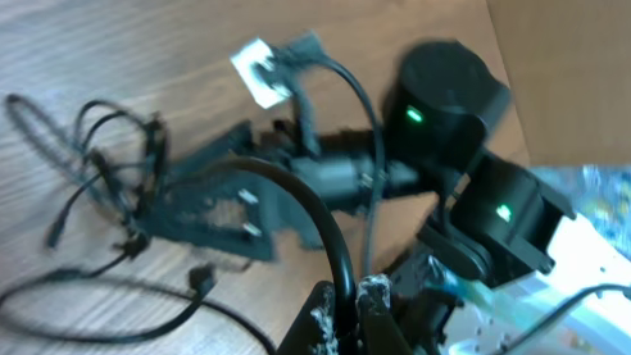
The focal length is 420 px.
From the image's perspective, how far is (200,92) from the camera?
0.486 meters

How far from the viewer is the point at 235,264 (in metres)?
0.510

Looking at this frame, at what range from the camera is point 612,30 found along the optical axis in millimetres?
680

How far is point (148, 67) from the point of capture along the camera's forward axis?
0.453 m

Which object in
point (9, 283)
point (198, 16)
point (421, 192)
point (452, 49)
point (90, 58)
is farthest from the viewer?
point (198, 16)

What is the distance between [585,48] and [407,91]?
69.3 centimetres

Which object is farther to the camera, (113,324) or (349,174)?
(113,324)

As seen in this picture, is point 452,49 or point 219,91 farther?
point 219,91

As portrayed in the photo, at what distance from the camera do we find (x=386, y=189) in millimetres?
295

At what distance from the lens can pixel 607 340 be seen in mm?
271

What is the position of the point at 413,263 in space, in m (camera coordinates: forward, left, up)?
(0.646, -0.154, -0.134)

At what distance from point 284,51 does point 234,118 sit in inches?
10.67

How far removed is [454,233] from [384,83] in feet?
1.374

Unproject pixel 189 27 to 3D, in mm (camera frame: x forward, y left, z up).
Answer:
(477, 142, 170)

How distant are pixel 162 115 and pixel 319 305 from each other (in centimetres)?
42.5

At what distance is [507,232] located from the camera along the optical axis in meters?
0.266

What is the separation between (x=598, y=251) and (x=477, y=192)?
9.3cm

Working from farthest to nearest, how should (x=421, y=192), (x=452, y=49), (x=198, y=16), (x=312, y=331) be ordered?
(x=198, y=16)
(x=421, y=192)
(x=452, y=49)
(x=312, y=331)

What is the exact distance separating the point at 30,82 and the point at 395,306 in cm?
45.4

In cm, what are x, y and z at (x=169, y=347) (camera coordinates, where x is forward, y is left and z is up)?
(46.8, 15.4, -18.2)

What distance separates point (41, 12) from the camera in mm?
401

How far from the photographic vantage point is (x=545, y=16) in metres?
0.752

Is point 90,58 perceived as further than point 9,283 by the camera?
Yes
